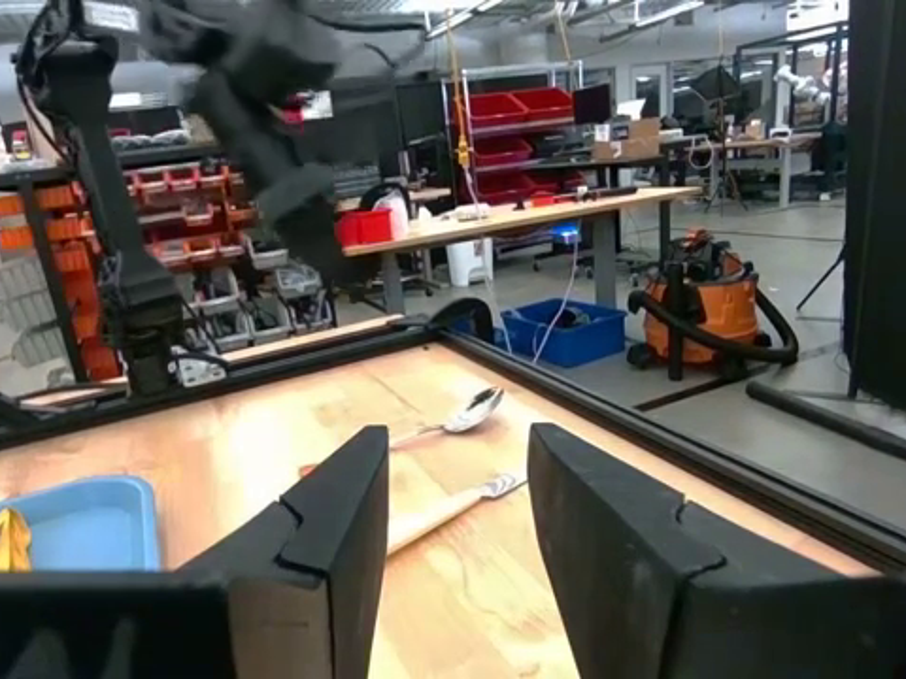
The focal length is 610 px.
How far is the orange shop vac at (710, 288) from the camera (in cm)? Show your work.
Physical span ≈ 54.6 cm
Edges: (709, 232), (712, 366)
Span in the image = sqrt((712 - 709)^2 + (366 - 232)^2) = 134 px
Distance from the camera = focal length * physical span / span in the image = 610 * 54.6 / 134 = 248.6 cm
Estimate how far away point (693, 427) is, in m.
2.131
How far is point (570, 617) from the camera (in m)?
0.086
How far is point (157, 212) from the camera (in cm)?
216.9
